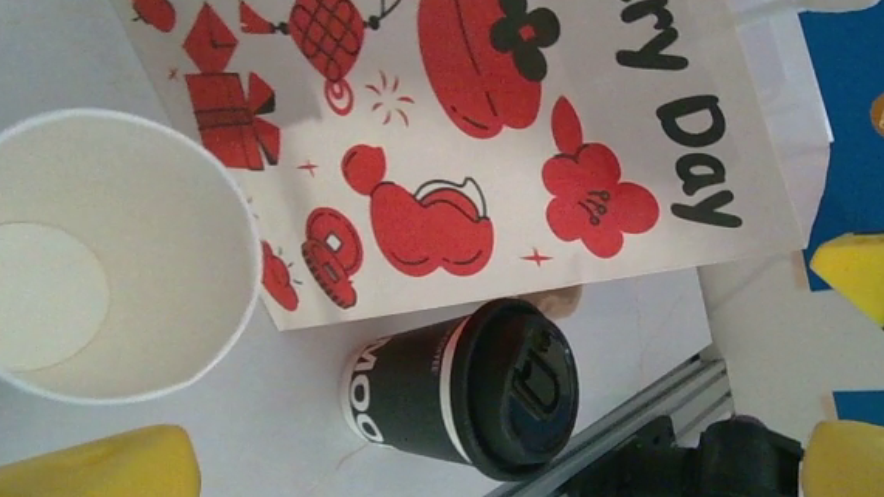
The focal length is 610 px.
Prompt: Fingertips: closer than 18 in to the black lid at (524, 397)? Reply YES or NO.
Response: YES

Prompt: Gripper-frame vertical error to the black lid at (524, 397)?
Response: down: 4.8 in

